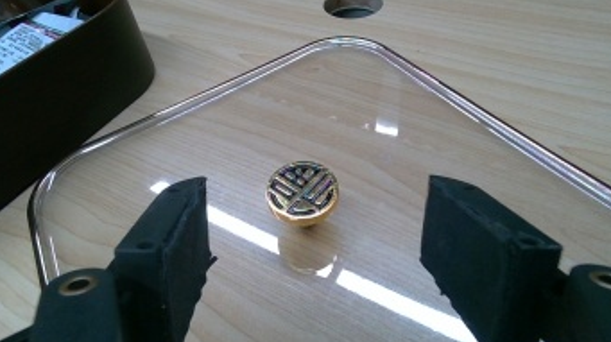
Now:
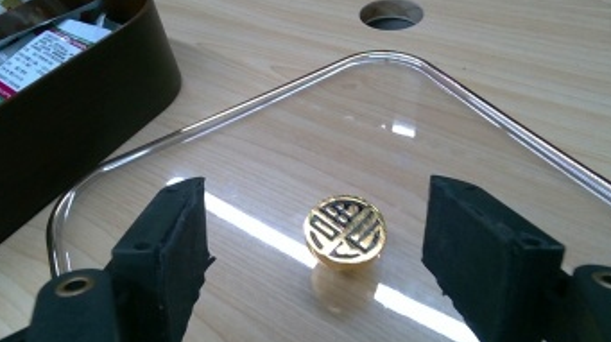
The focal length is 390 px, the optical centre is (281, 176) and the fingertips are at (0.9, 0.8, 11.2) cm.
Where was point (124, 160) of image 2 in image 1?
[101, 143]
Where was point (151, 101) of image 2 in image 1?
[125, 88]
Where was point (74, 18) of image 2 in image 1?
[48, 11]
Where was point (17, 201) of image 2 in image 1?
out of view
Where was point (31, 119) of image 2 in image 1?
[8, 103]
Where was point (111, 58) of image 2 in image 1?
[85, 46]
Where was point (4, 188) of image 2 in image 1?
out of view
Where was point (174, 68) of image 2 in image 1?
[147, 57]
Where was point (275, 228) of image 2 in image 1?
[243, 198]
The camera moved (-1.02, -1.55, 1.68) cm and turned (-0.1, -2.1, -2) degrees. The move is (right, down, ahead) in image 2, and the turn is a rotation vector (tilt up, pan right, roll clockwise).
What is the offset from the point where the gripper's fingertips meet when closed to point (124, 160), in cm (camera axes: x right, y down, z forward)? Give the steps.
In image 1: (101, 143)
Lens distortion: small
Corrected for the turn = (101, 143) rotated by (0.1, 2.1, 2) degrees = (119, 137)
Disparity in y = 137 − 160 = -23 px
Pixels from centre = 137 − 176 = -39 px
Depth = (focal length × move down − pixels from centre × move ahead) / disparity = (390 × (-1.55) − (-39) × 1.68) / (-23) = (-604.5 − (-65.52)) / (-23) = -538.98 / (-23) = 23.4 cm
Right of the camera = (x − centre x) × depth / focal length = (124 − 281) × 23.4 / 390 = -9.4 cm
Down from the camera = (y − centre y) × depth / focal length = (160 − 176) × 23.4 / 390 = -1.0 cm
From the fingertips = (right, down, depth) − fingertips = (-9.4, -1.0, 23.4) − (0.9, 0.8, 11.2) = (-10.3, -1.8, 12.2) cm
Between the fingers? no
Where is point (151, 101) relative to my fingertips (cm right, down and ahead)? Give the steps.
In image 1: (125, 88)
Lens distortion: small
Corrected for the turn = (125, 88) rotated by (0.1, 2.1, 2) degrees = (144, 83)
Disparity in y = 83 − 101 = -18 px
Pixels from centre = 83 − 176 = -93 px
Depth = (focal length × move down − pixels from centre × move ahead) / disparity = (390 × (-1.55) − (-93) × 1.68) / (-18) = (-604.5 − (-156.24)) / (-18) = -448.26 / (-18) = 24.9 cm
Right of the camera = (x − centre x) × depth / focal length = (151 − 281) × 24.9 / 390 = -8.3 cm
Down from the camera = (y − centre y) × depth / focal length = (101 − 176) × 24.9 / 390 = -4.8 cm
From the fingertips = (right, down, depth) − fingertips = (-8.3, -4.8, 24.9) − (0.9, 0.8, 11.2) = (-9.2, -5.6, 13.7) cm
Between the fingers? no
